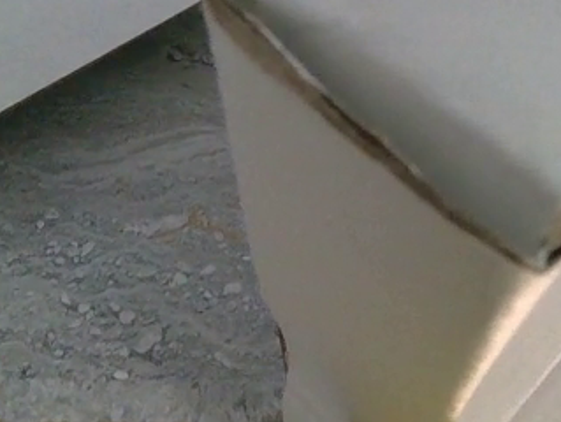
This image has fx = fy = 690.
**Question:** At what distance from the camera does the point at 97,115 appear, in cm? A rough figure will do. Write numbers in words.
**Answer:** Nineteen centimetres.

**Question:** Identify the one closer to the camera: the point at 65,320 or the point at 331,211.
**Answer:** The point at 331,211.

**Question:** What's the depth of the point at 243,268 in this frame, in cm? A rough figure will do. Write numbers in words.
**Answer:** Seventeen centimetres.

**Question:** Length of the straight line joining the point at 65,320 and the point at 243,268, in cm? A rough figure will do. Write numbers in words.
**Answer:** Four centimetres.

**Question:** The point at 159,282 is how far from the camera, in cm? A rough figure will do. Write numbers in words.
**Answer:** Seventeen centimetres.

